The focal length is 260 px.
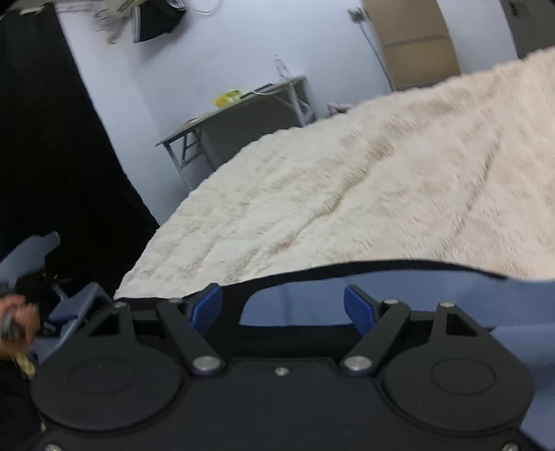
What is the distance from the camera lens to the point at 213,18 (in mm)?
1305

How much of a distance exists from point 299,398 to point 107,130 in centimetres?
211.8

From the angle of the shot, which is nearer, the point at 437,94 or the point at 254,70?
the point at 437,94

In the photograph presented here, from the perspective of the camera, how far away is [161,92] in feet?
5.661

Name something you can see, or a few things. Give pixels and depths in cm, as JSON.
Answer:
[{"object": "fluffy bedspread", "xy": [364, 194], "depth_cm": 36.1}]

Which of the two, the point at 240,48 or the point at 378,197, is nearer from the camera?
the point at 378,197

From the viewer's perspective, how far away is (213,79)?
158.8cm

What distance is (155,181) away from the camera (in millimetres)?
1926

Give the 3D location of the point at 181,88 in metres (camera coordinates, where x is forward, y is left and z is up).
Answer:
(1.680, 0.794, 1.099)

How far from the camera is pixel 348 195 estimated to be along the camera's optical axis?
1.277 feet

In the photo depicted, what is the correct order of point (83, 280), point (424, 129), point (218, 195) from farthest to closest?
1. point (83, 280)
2. point (218, 195)
3. point (424, 129)

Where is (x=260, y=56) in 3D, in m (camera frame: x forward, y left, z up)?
(1.426, 0.158, 1.152)

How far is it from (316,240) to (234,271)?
12.1 centimetres

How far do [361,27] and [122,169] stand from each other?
1.844 m

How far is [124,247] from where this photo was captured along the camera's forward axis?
1.504m

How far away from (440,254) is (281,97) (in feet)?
4.349

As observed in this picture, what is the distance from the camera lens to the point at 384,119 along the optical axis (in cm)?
49.8

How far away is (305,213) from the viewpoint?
39.4 cm
